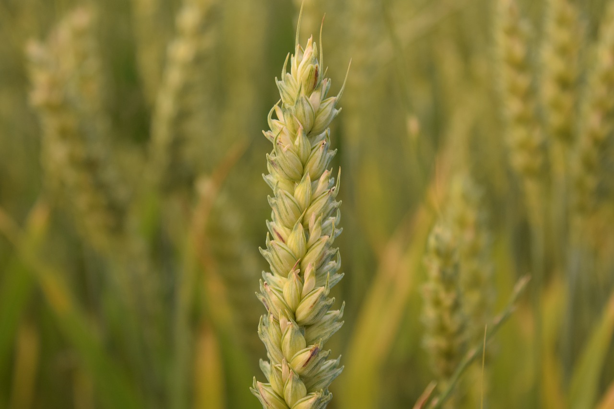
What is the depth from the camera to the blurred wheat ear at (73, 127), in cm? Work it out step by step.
Edge pixels: (65, 15), (100, 249)
Real size across the line of sight ≈ 9.2 cm
Size in the image = sqrt((100 - 65)^2 + (249 - 15)^2) = 237 px
Focal length ≈ 1250 px
Distance from the camera = focal length * real size / size in the image = 1250 * 9.2 / 237 = 48.5 cm
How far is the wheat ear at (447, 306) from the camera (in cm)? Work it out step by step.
Edge pixels: (435, 224), (444, 388)
Real size across the line of sight ≈ 5.0 cm
Size in the image = sqrt((444 - 435)^2 + (388 - 224)^2) = 164 px
Distance from the camera = focal length * real size / size in the image = 1250 * 5.0 / 164 = 38.1 cm
